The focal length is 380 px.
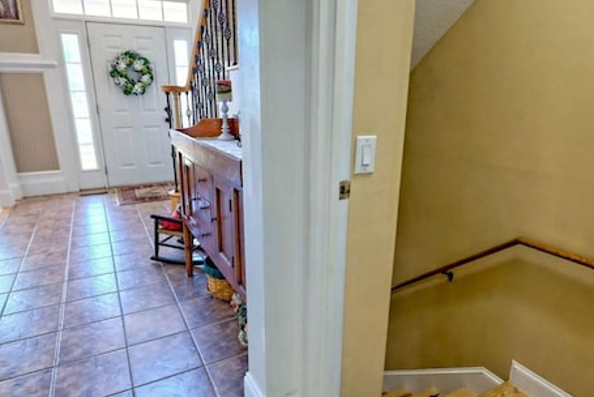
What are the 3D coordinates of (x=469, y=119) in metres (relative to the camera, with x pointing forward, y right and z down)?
(2.17, 0.97, -0.44)

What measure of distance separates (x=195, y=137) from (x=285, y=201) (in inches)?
52.5

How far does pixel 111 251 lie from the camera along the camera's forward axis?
10.2ft

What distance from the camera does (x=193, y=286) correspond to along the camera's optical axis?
2.59 metres

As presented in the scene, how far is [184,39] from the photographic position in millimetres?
5093

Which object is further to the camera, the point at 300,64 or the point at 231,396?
the point at 231,396

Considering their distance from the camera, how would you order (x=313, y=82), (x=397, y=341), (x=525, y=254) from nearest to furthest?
(x=313, y=82)
(x=525, y=254)
(x=397, y=341)

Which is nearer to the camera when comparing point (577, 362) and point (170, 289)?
point (577, 362)

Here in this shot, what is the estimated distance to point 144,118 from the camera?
5.09 metres

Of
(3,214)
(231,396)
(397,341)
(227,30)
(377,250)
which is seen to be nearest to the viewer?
(377,250)

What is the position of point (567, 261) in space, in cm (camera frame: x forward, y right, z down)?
(182, 128, 30)

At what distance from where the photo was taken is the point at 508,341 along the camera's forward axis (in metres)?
2.11

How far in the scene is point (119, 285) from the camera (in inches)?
102

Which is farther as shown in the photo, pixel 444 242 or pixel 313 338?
pixel 444 242

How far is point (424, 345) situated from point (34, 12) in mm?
5259

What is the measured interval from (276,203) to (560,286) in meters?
1.56

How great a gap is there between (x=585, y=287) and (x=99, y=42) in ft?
17.3

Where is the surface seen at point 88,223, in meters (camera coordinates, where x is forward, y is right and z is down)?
(3.76, -2.09, 0.26)

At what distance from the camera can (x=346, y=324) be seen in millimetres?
1340

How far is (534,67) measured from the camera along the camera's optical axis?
1.85 metres

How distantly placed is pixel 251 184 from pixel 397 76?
0.57 meters

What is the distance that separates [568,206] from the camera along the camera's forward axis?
70.3 inches

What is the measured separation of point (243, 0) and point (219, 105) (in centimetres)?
145
